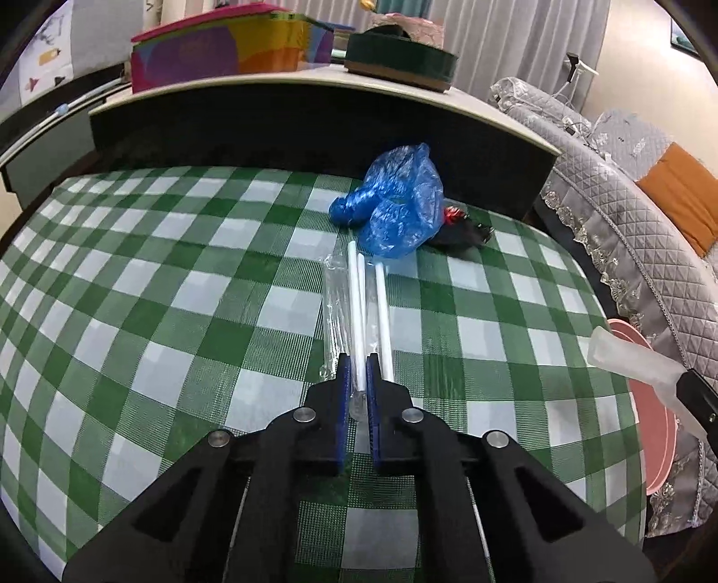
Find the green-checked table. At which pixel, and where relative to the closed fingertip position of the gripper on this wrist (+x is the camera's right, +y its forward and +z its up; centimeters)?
(135,292), offset (-14.8, 0.8, 3.5)

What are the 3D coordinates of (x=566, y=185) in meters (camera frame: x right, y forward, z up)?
(0.740, 0.728, 0.382)

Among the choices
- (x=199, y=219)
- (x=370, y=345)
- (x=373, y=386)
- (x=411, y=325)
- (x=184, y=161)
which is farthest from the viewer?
(x=184, y=161)

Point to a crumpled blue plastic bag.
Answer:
(400, 211)

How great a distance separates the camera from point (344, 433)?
74 millimetres

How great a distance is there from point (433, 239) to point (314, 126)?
5.94 inches

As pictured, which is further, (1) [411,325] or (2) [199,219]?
(2) [199,219]

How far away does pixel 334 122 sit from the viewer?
0.22 meters

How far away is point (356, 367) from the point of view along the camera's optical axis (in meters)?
0.12

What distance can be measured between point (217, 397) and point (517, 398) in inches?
6.44

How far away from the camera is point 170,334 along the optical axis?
12.8cm

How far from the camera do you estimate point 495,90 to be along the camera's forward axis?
1158 mm

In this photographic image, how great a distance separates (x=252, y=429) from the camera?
0.11 metres

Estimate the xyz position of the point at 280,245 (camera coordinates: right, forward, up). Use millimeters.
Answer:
(-55, 186, 33)

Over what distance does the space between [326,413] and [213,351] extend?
0.08m

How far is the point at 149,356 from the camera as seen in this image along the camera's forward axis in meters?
0.12

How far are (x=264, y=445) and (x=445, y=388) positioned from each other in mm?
103

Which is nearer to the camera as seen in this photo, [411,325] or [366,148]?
[411,325]

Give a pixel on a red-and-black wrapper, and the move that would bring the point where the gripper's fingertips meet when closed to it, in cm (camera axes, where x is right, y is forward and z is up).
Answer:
(462, 229), offset (8.0, 6.9, 8.4)

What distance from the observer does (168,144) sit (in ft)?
0.74
